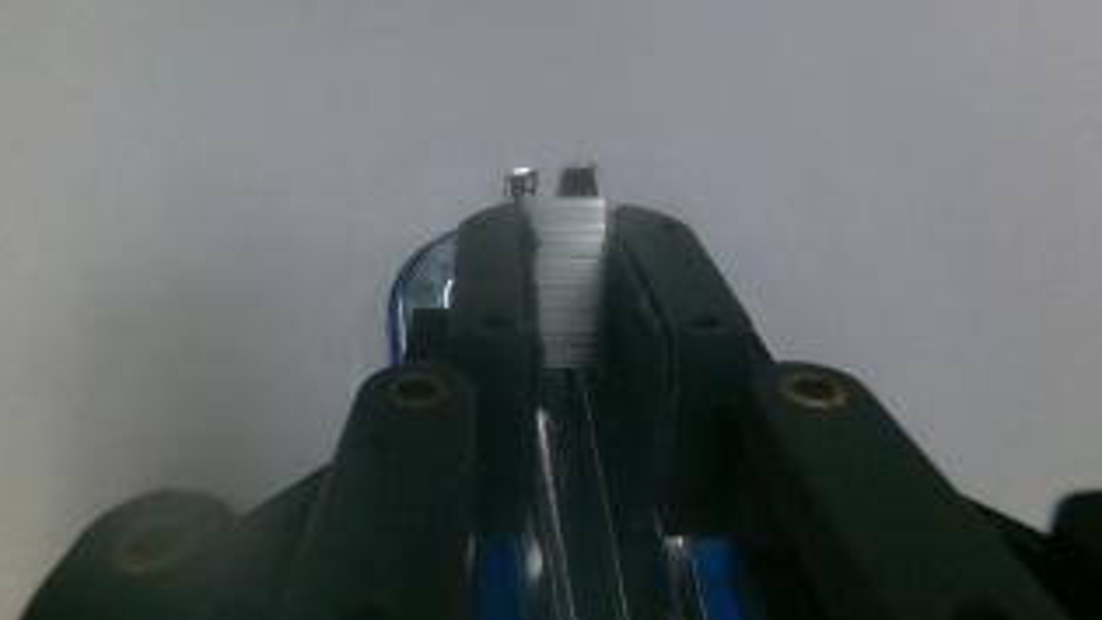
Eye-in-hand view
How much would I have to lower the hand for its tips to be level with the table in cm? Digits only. 3.6
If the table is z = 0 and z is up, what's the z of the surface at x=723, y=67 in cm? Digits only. 0.0
